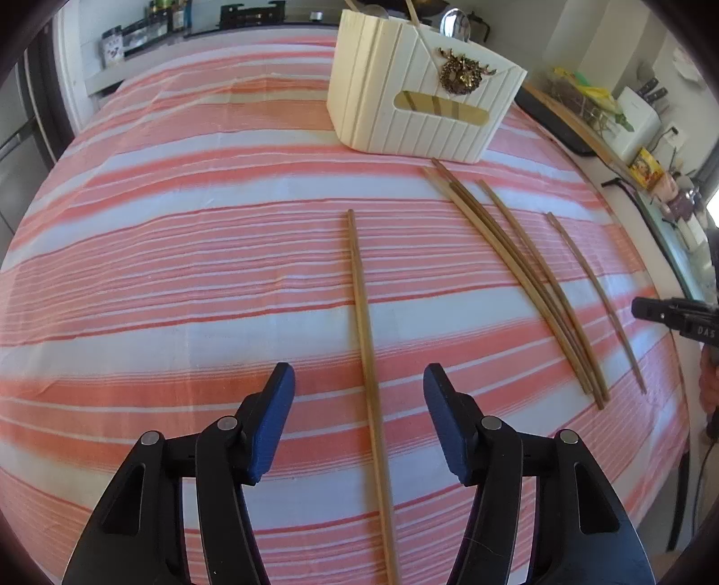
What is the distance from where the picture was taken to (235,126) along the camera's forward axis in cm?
21.7

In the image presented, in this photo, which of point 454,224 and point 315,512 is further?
point 454,224

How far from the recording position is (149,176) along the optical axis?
0.170 metres

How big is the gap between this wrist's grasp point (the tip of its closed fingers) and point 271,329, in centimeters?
4.8

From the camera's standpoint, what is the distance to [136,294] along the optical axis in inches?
5.02

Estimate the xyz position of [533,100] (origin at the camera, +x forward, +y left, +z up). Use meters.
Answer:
(0.403, -0.390, 0.438)

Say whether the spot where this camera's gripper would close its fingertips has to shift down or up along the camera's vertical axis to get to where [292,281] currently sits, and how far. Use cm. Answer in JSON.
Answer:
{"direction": "up", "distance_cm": 4.4}

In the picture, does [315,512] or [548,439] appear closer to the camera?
[548,439]

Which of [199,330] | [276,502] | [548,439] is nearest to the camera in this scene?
[548,439]

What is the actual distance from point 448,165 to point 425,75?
98 millimetres

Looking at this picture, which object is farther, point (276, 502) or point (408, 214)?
point (408, 214)

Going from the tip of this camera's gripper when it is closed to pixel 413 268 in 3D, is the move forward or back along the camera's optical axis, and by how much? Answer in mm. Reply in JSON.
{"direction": "forward", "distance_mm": 41}

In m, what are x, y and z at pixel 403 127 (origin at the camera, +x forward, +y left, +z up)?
(0.205, -0.040, 0.146)

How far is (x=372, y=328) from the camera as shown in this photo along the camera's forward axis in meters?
0.147

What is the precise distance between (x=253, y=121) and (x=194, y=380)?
0.801 ft

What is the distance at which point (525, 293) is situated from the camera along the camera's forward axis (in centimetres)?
18.1

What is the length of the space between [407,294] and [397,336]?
2.8 centimetres

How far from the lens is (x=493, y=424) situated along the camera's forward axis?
0.074 meters

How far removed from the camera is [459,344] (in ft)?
0.497

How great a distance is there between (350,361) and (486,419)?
0.248 feet

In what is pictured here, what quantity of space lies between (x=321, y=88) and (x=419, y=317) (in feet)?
1.068

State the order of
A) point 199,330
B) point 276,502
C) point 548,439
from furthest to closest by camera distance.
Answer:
1. point 199,330
2. point 276,502
3. point 548,439

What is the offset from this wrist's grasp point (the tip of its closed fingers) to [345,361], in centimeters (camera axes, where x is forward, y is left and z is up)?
(0.6, 0.5, 0.3)

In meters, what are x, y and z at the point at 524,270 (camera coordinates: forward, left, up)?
(0.190, -0.132, 0.022)

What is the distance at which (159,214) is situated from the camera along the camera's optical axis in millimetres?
155

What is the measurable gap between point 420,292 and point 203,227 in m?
0.145

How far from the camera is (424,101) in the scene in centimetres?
18.2
